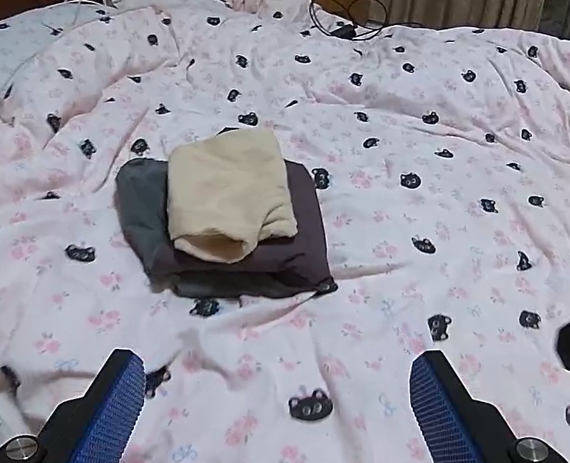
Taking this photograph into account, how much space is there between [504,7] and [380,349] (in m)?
1.979

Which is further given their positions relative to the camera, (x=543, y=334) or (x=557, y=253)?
(x=557, y=253)

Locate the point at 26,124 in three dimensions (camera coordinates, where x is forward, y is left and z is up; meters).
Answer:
(0.533, 0.351, 0.149)

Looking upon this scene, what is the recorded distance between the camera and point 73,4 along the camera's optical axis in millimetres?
875

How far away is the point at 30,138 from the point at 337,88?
56.2 cm

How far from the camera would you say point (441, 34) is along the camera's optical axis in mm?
987

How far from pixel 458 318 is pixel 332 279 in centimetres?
13.3

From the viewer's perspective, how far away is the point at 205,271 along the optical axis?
401 millimetres

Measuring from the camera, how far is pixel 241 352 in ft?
1.109

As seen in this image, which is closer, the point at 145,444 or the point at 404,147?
the point at 145,444

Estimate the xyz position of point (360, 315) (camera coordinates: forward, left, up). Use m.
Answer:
(0.411, -0.071, -0.078)

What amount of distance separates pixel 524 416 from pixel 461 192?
0.377m

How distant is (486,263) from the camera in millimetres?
494

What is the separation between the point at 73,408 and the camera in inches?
3.38

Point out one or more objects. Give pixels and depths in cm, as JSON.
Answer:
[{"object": "cream garment", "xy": [231, 194], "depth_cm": 40.9}, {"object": "dark garment", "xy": [307, 227], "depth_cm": 43.1}, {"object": "bed", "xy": [492, 156], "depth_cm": 76.1}]

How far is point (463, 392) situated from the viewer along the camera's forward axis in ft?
0.303

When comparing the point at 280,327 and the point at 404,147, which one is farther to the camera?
the point at 404,147

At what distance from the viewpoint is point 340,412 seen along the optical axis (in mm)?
309
